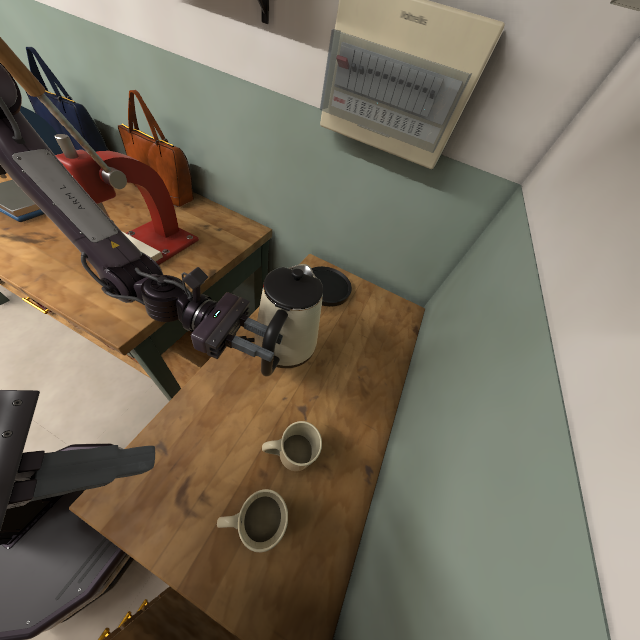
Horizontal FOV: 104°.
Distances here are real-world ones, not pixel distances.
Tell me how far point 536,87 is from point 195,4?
875mm

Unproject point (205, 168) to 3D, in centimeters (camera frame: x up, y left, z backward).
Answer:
(61.1, 46.1, -100.3)

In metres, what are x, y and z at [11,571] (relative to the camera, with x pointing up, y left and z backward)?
(-0.774, 0.950, -0.766)

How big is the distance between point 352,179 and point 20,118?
0.697 meters

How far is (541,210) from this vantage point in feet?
1.483

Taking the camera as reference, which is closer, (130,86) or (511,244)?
(511,244)

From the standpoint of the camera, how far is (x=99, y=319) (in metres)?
0.661

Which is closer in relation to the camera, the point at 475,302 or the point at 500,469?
the point at 500,469

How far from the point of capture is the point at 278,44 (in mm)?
646

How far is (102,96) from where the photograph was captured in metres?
0.992

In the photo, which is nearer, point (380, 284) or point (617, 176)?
point (617, 176)

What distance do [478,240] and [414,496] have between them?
68.2 cm

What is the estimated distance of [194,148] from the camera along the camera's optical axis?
96.3cm

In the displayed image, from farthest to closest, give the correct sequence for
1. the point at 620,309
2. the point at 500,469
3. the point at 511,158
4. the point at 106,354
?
the point at 106,354
the point at 511,158
the point at 500,469
the point at 620,309

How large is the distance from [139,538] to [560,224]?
854mm

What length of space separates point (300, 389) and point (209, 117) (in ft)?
3.146

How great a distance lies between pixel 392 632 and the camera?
289mm

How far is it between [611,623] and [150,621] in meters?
0.671

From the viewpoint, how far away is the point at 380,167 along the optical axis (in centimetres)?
72.7

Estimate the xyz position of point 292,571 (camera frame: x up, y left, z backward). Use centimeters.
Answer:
(-44.6, 4.9, -44.2)

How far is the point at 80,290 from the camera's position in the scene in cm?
70.3

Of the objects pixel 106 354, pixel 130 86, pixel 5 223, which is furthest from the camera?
pixel 106 354

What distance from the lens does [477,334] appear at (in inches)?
17.62
